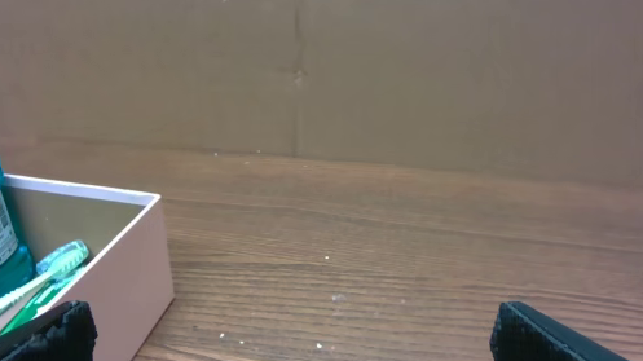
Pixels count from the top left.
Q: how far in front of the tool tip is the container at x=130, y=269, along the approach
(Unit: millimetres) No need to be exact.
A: 161mm.
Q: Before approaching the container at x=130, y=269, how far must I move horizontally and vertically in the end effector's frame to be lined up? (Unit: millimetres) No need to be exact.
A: Left by 109mm, down by 109mm.
